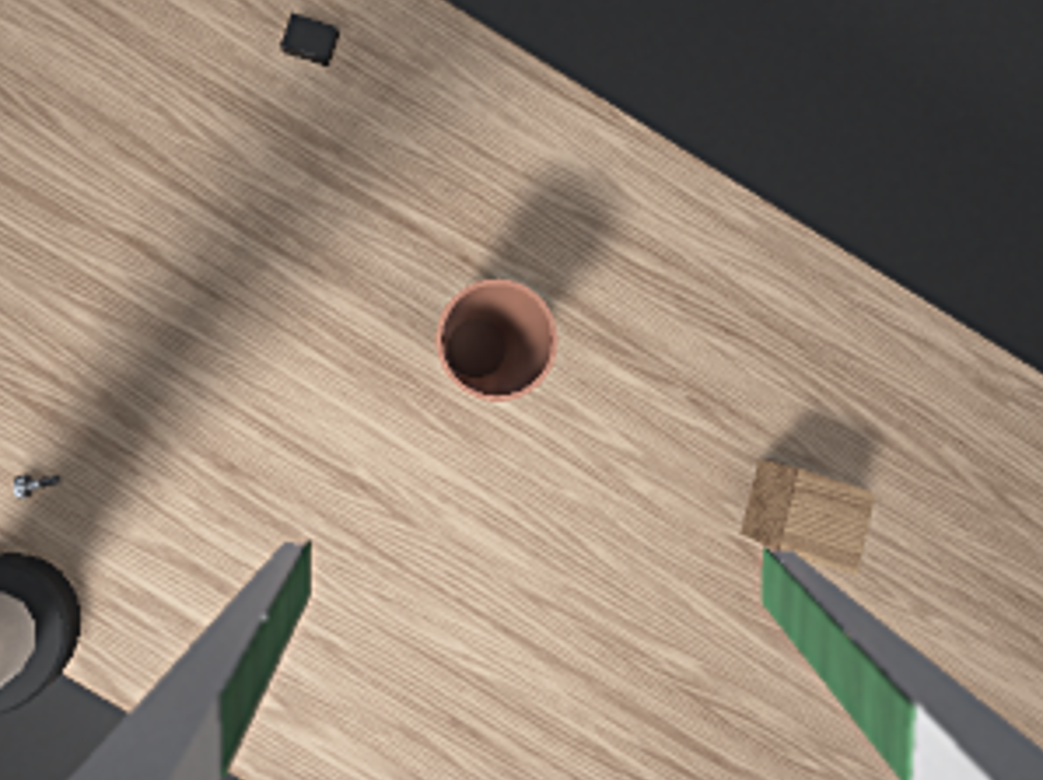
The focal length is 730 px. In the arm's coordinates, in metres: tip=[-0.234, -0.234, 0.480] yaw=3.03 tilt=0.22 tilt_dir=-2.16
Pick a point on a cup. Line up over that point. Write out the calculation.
Cup: pixel (495, 344)
Spot straight below the gripper: (432, 423)
Gap right in the image: about 0.041 m
Gap up in the image: about 0.054 m
Image right, in the arm's axes = (cos(yaw), sin(yaw)) = (cos(3.03), sin(3.03)) = (-0.994, 0.111)
Image up, in the arm's axes = (-sin(yaw), cos(yaw)) = (-0.111, -0.994)
Move = gap right * image right + gap up * image up = 0.041 * (-0.994, 0.111) + 0.054 * (-0.111, -0.994) = (-0.047, -0.049) m
New position = tip + move = (-0.234, -0.234) + (-0.047, -0.049) = (-0.281, -0.283) m
Length of the move = sqrt((-0.047)^2 + (-0.049)^2) = 0.068 m
Lined up already (within 0.02 m)? 0.068 >= 0.02, so no
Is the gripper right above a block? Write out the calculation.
Block: pixel (810, 515)
Spot straight below the gripper: (432, 423)
Gap right in the image: about 0.235 m
Gap up in the image: about -0.053 m
Image right, in the arm's axes = (cos(yaw), sin(yaw)) = (cos(3.03), sin(3.03)) = (-0.994, 0.111)
Image up, in the arm's axes = (-sin(yaw), cos(yaw)) = (-0.111, -0.994)
Move = gap right * image right + gap up * image up = 0.235 * (-0.994, 0.111) + (-0.053) * (-0.111, -0.994) = (-0.228, 0.079) m
New position = tip + move = (-0.234, -0.234) + (-0.228, 0.079) = (-0.462, -0.155) m
Length of the move = sqrt((-0.228)^2 + 0.079^2) = 0.241 m
Lined up (within 0.02 m)? 0.241 >= 0.02, so no
